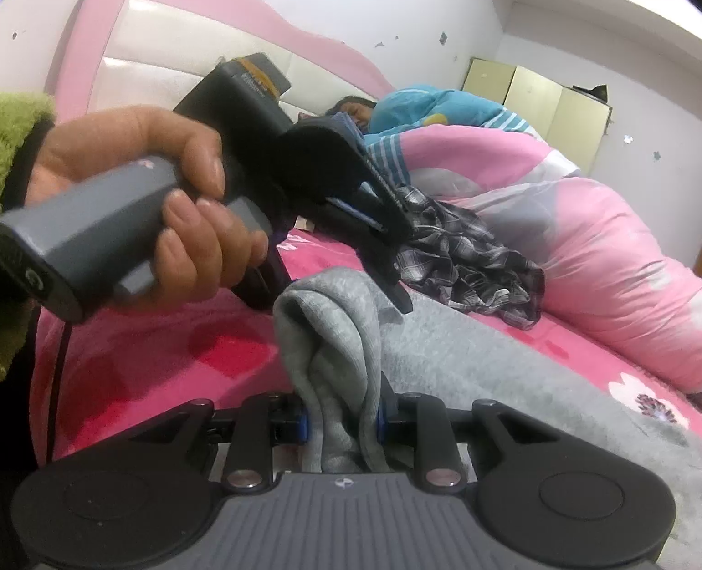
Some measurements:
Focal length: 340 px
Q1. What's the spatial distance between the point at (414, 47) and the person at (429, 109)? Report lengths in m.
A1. Roughly 1.168m.

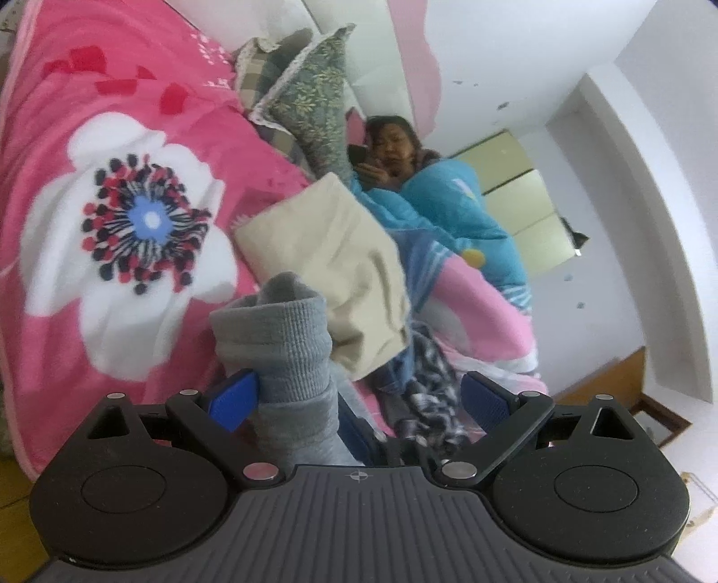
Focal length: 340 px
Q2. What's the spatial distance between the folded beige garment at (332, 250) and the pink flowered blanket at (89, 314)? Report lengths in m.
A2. Roughly 0.265m.

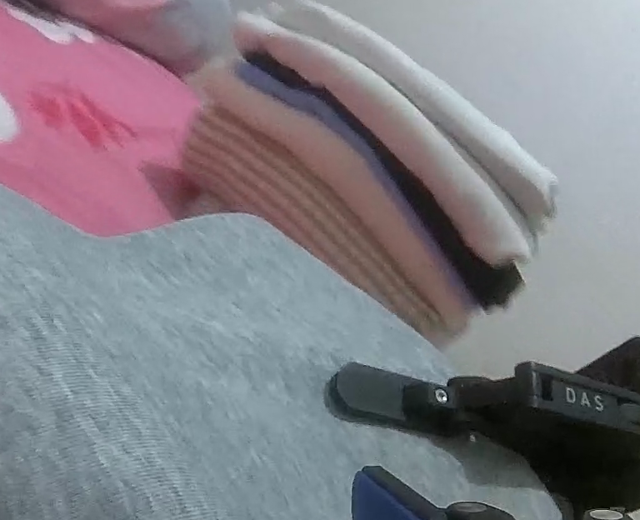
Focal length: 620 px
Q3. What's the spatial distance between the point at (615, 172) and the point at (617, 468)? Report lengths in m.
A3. Roughly 1.291m.

